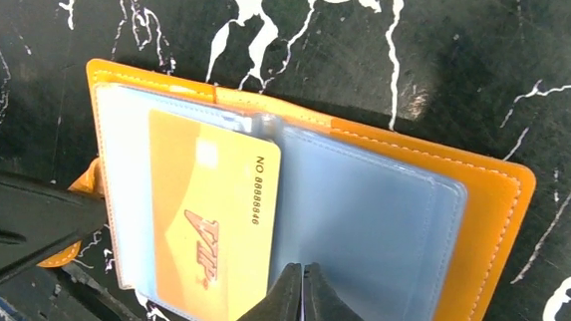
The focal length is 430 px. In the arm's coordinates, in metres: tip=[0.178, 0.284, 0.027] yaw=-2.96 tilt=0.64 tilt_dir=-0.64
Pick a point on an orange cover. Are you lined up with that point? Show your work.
Orange cover: at (497, 180)
Spot straight below the gripper: (318, 252)
Offset right in the picture ≈ 0.056 m
Offset up in the picture ≈ 0.040 m
Picture right, in the arm's axes = (cos(yaw), sin(yaw)) = (cos(-2.96), sin(-2.96)) = (-0.984, -0.181)
Picture up, in the arm's axes = (-sin(yaw), cos(yaw)) = (0.181, -0.984)
Move = offset right * picture right + offset up * picture up = 0.056 * (-0.984, -0.181) + 0.040 * (0.181, -0.984) = (-0.048, -0.049) m
Goal = tip + move = (0.178, 0.284) + (-0.048, -0.049) = (0.130, 0.235) m
Length of the move = sqrt((-0.048)^2 + (-0.049)^2) = 0.069 m
Lined up (within 0.02 m)? 0.069 >= 0.02, so no
